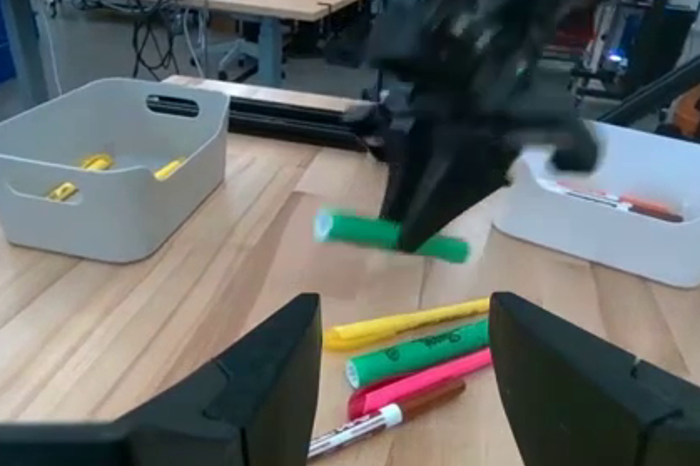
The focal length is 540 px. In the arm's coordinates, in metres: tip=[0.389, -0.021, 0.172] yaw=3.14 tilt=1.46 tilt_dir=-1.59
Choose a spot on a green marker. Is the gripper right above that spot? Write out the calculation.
Green marker: at (390, 236)
Where the gripper would land: below the image
Gap right in the image ≈ 0.016 m
Gap up in the image ≈ 0.193 m
Image right, in the arm's axes = (cos(yaw), sin(yaw)) = (cos(3.14), sin(3.14)) = (-1.000, 0.002)
Image up, in the arm's axes = (-sin(yaw), cos(yaw)) = (-0.002, -1.000)
Move = gap right * image right + gap up * image up = 0.016 * (-1.000, 0.002) + 0.193 * (-0.002, -1.000) = (-0.016, -0.193) m
Target = tip + move = (0.389, -0.021) + (-0.016, -0.193) = (0.373, -0.214) m
Distance to move = sqrt((-0.016)^2 + (-0.193)^2) = 0.194 m
Lined up (within 0.02 m)? 0.194 >= 0.02, so no
